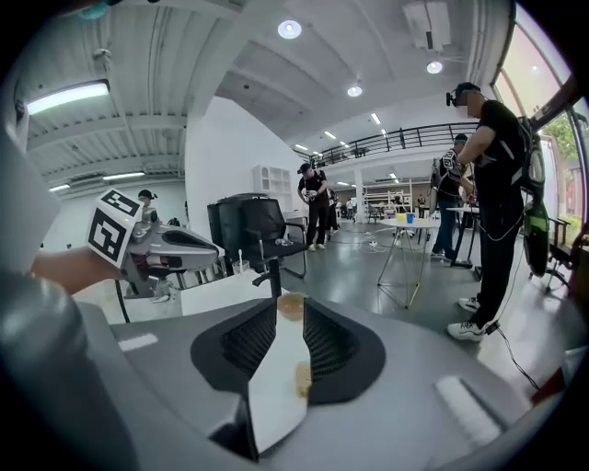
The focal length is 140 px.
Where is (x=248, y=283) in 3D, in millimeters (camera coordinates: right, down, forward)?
(-214, 274, 668)

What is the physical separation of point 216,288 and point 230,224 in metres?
1.159

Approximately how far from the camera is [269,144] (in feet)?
11.017

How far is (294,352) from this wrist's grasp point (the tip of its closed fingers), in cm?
32.3

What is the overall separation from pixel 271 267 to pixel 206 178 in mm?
1931

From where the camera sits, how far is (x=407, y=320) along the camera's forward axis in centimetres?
72.8

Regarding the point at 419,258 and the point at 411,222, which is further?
the point at 419,258

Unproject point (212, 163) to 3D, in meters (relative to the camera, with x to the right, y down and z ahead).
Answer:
(-1.543, -1.308, 2.367)

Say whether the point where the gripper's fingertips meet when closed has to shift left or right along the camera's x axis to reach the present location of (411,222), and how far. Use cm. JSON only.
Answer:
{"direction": "right", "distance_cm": 94.5}

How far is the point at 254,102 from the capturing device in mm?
4646

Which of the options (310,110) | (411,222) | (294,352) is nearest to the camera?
(294,352)

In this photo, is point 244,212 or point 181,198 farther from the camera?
point 181,198

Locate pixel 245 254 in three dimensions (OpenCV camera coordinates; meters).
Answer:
(-0.523, 0.278, 1.536)

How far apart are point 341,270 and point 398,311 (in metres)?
0.882

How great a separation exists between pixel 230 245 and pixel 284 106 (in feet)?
21.827

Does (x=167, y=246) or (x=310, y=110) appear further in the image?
(x=310, y=110)

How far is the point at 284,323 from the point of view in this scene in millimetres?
400

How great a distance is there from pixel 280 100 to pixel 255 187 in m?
4.792

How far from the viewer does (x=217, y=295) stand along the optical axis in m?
0.558

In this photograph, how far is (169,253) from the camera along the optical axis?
0.158 m

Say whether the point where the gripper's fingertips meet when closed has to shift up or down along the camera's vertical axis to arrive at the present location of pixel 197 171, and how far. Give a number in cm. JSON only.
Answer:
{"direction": "up", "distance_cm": 88.2}

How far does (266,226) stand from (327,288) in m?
0.962

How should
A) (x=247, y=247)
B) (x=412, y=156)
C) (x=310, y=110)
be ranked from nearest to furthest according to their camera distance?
1. (x=247, y=247)
2. (x=412, y=156)
3. (x=310, y=110)

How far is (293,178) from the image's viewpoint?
4114mm

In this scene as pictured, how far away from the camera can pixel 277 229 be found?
168.5cm

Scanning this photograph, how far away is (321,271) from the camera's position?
5.707 ft

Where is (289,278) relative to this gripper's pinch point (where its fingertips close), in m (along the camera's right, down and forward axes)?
(-0.013, 0.541, 1.555)
